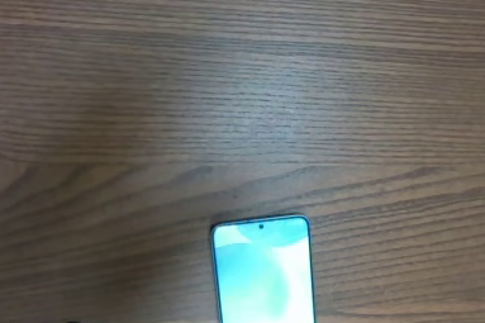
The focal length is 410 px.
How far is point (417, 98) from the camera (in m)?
0.333
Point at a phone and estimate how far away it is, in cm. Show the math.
Location: (260, 246)
Endpoints: (220, 319), (314, 310)
Span in pixels = √((314 − 220)² + (319 − 310)²) = 94 px
True span ≈ 7.3 cm
Distance = focal length × true span / span in pixels = 410 × 7.3 / 94 = 31.8 cm
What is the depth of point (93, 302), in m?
0.296
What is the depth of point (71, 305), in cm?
29.3
